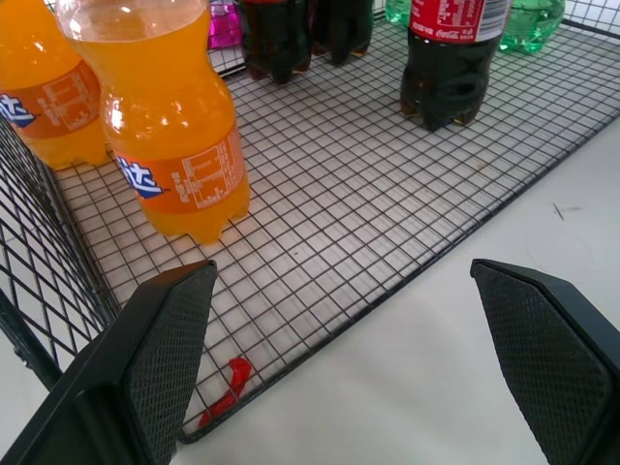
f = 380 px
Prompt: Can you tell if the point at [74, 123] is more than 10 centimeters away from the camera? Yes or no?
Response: yes

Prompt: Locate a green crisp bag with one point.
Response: not found

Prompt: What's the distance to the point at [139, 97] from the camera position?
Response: ~16 centimeters

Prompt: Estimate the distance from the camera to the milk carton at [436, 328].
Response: can't see any milk carton

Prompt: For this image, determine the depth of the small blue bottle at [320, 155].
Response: no small blue bottle in this image

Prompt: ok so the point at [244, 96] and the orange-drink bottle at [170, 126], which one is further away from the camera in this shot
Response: the point at [244, 96]

